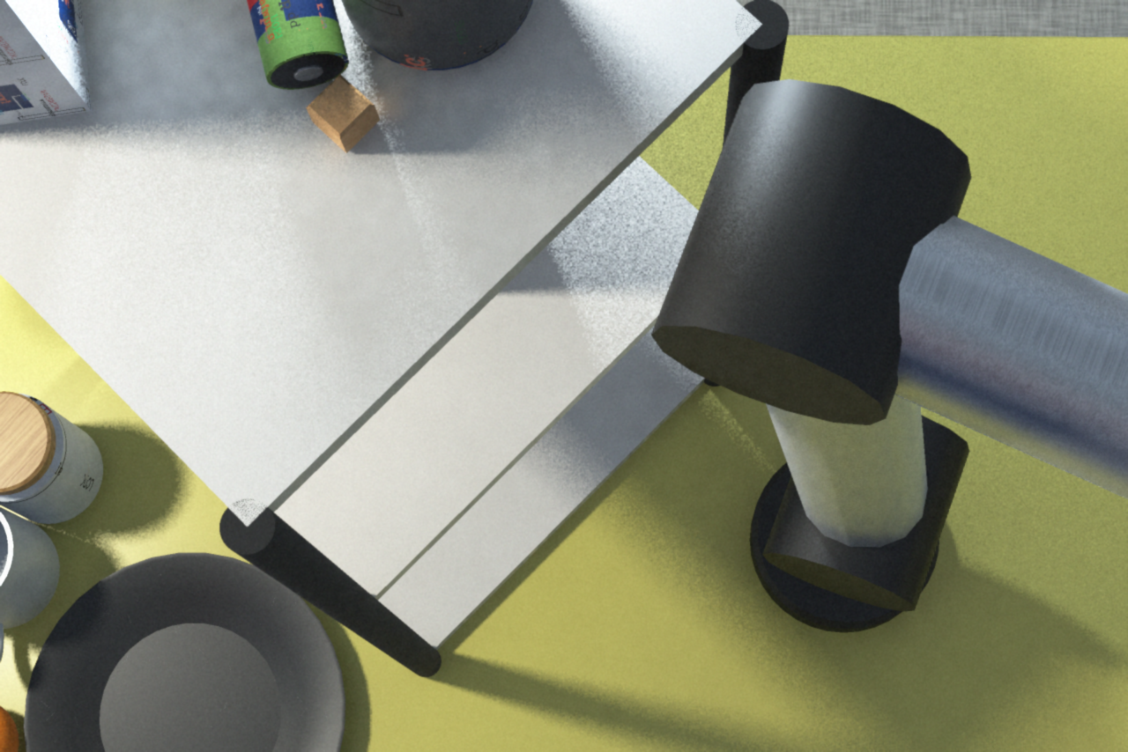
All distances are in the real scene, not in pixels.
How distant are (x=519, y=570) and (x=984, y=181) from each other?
429mm

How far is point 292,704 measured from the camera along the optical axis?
1346 millimetres

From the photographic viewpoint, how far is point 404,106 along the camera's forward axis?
0.792m

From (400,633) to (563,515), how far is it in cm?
24.7

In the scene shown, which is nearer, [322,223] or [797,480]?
[322,223]

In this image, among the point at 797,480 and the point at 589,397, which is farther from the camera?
the point at 589,397

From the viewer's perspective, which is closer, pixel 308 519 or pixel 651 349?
pixel 308 519

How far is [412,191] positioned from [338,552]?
32.5cm

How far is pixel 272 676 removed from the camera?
4.441 feet

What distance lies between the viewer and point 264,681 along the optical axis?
4.440 ft

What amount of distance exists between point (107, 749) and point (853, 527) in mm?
557

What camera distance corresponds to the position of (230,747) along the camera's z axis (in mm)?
1344

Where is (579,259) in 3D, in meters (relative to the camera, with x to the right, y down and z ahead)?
(0.008, -0.064, 1.087)

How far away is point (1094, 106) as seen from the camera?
1423 millimetres

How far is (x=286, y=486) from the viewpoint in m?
0.760

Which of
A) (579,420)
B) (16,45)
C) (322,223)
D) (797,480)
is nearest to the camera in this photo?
(16,45)

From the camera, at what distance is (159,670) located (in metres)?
1.358

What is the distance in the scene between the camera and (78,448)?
133.1 centimetres

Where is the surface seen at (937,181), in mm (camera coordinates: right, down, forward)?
(140, -73, 749)

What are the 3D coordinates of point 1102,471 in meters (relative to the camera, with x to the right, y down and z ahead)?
(0.206, 0.037, 0.762)

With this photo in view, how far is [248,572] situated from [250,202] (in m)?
0.610

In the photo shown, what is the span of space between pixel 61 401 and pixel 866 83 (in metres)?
0.617

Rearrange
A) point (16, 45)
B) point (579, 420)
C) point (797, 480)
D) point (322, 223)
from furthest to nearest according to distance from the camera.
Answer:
point (579, 420)
point (797, 480)
point (322, 223)
point (16, 45)
